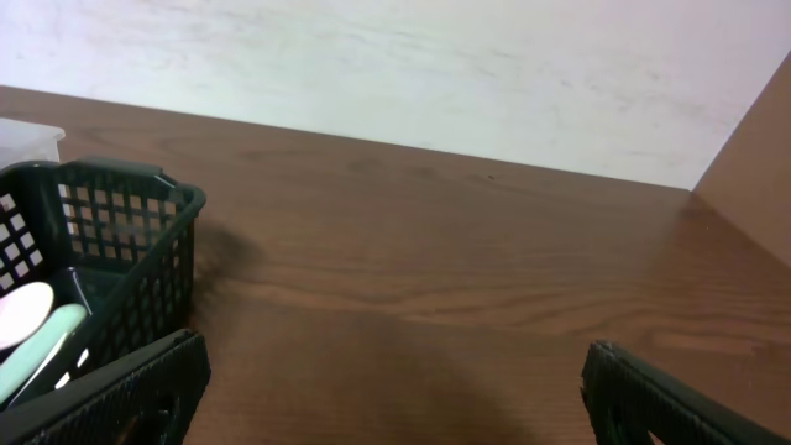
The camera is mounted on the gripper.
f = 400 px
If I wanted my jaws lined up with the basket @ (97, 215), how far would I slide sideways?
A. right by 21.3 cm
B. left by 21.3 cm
B
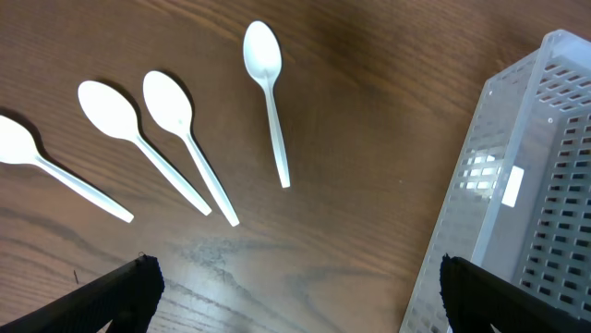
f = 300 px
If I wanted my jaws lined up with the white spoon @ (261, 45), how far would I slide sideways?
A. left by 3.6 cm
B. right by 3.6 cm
A
